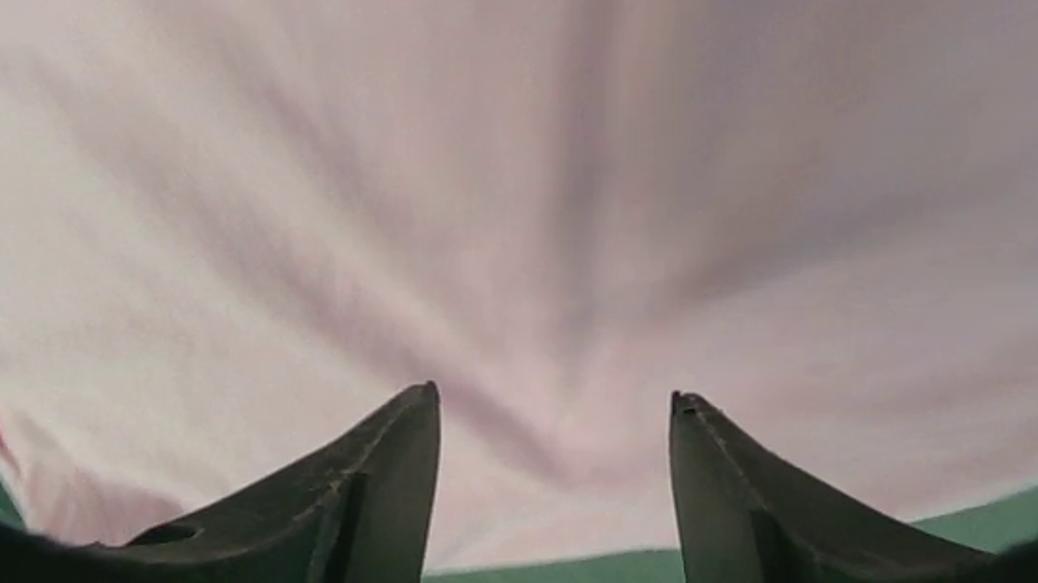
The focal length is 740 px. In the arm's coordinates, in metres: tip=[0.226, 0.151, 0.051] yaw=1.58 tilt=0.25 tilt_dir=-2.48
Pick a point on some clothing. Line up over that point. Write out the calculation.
Clothing: pixel (792, 141)
Spot straight below the gripper: (580, 285)
Gap right in the image ≈ 0.042 m
Gap up in the image ≈ 0.042 m
Image right, in the arm's axes = (cos(yaw), sin(yaw)) = (cos(1.58), sin(1.58)) = (-0.009, 1.000)
Image up, in the arm's axes = (-sin(yaw), cos(yaw)) = (-1.000, -0.009)
Move = gap right × image right + gap up × image up = 0.042 × (-0.009, 1.000) + 0.042 × (-1.000, -0.009) = (-0.042, 0.042) m
Target = tip + move = (0.226, 0.151) + (-0.042, 0.042) = (0.184, 0.193) m
Distance to move = √((-0.042)² + 0.042²) = 0.059 m
Lined up before the move (within 0.02 m)? 0.059 ≥ 0.02, so no
